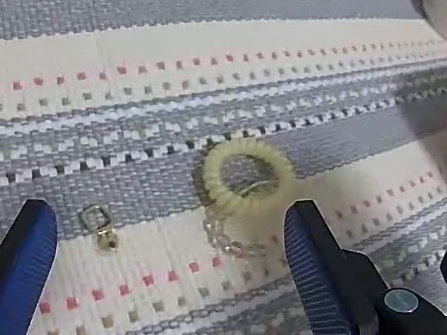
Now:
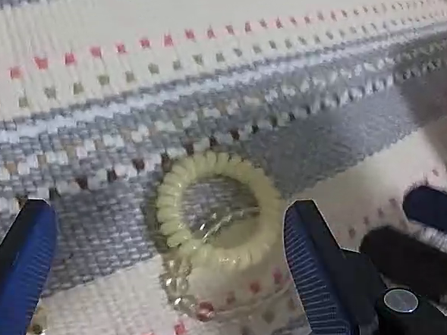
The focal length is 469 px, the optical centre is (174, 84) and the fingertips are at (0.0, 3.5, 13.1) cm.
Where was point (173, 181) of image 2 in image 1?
[215, 155]
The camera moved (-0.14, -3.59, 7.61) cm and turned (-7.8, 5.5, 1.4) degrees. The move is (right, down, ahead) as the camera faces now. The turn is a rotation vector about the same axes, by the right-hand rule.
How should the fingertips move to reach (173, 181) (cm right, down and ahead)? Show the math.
In image 1: (215, 155)
Lens distortion: small
With the camera's turn undone = (215, 155) rotated by (7.8, -5.5, -1.4) degrees = (171, 90)
Shift in y = 90 − 181 = -91 px
Pixels from centre = 90 − 84 = 6 px
Depth = (focal length × move down − pixels from centre × move ahead) / shift = (469 × (-3.59) − 6 × 7.61) / (-91) = (-1683.71 − 45.66) / (-91) = -1729.37 / (-91) = 19.0 cm
Right of the camera = (x − centre x) × depth / focal length = (173 − 174) × 19.0 / 469 = 0.0 cm
Down from the camera = (y − centre y) × depth / focal length = (181 − 84) × 19.0 / 469 = 3.9 cm
Offset = (right, down, depth) − fingertips = (0.0, 3.9, 19.0) − (0.0, 3.5, 13.1) = (0.0, 0.4, 5.9) cm
Would closing now pinch that exact spot? no
